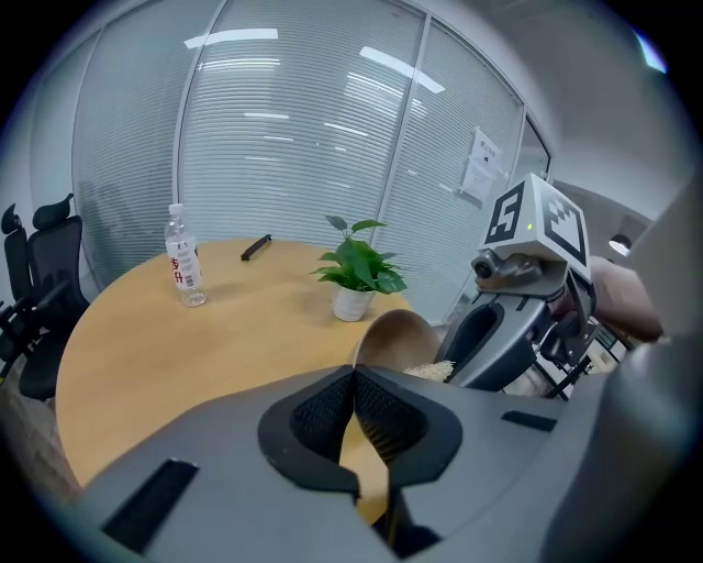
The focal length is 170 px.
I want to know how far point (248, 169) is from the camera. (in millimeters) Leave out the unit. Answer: 613
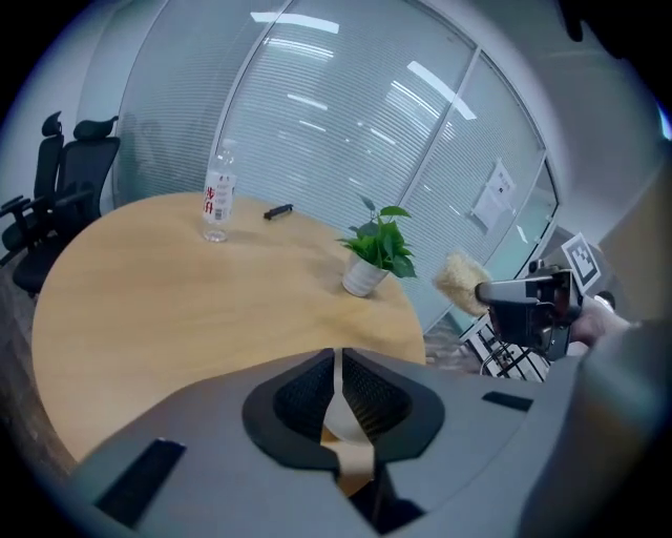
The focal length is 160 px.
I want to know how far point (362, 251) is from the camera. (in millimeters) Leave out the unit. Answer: 347
